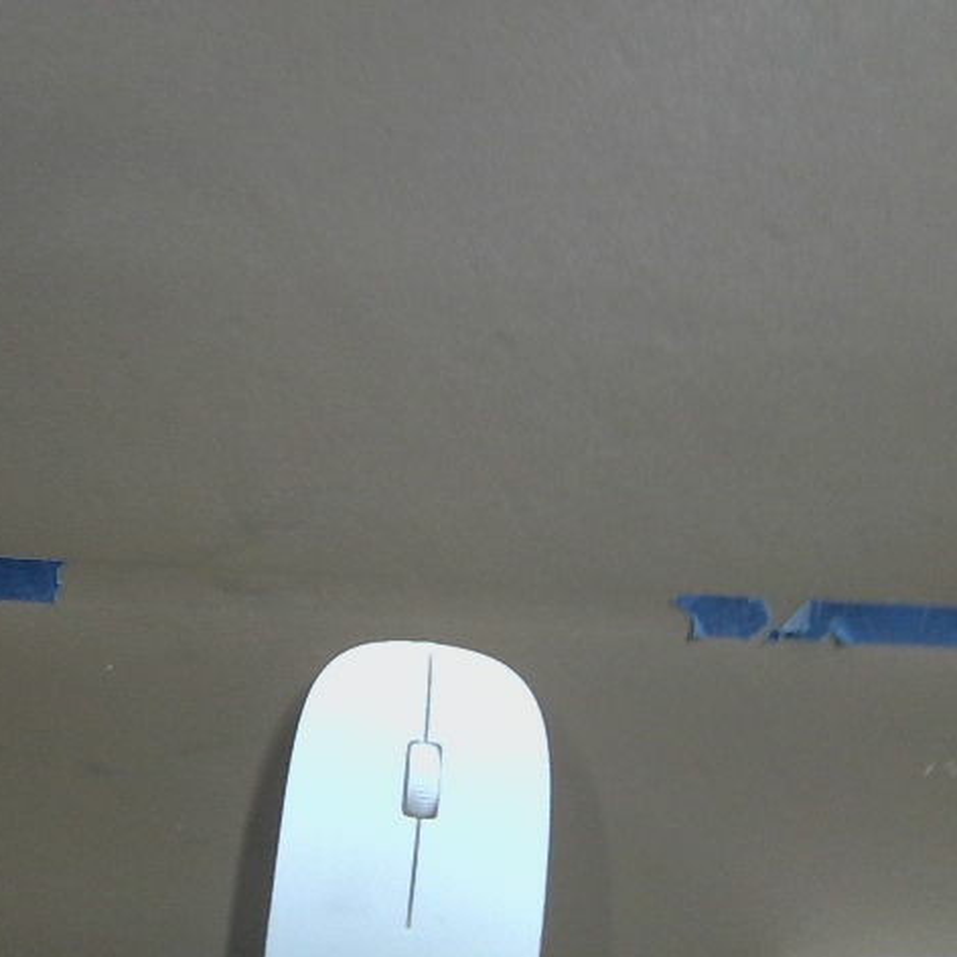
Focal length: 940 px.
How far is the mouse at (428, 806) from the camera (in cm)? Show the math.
Actual span ≈ 5.5 cm
Endpoints: (282, 806), (548, 806)
Span in the image = 548 - 282 = 266 px
Depth = focal length · actual span / span in the image = 940 · 5.5 / 266 = 19.4 cm
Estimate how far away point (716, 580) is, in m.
0.218
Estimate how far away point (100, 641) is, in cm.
21.2
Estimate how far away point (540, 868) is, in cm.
19.3
